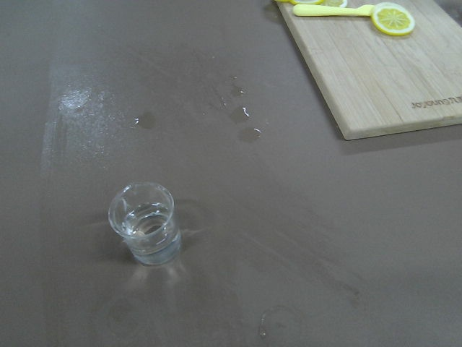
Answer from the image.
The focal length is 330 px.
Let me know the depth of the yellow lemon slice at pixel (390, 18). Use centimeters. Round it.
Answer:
That's 47 centimetres.
